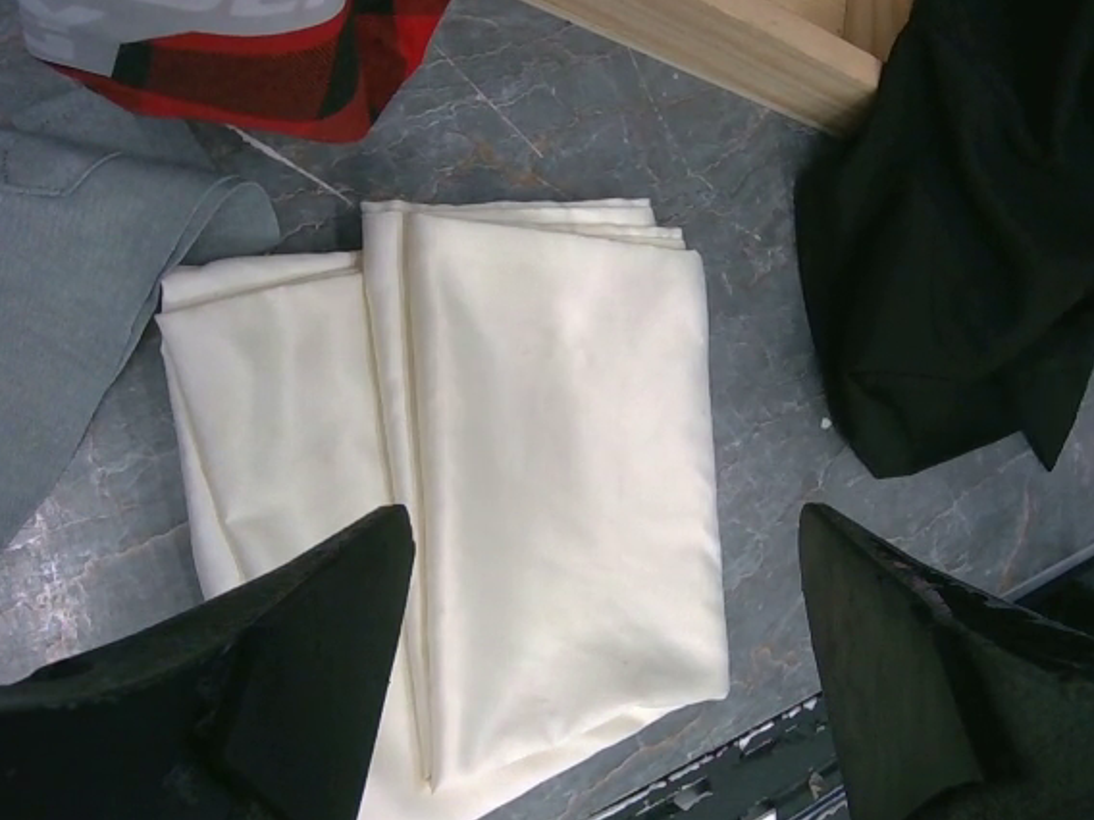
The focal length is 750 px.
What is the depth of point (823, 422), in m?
0.428
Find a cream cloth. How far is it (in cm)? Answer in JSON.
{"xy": [544, 478], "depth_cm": 32.0}
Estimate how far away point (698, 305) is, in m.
0.361
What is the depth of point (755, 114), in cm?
40.2
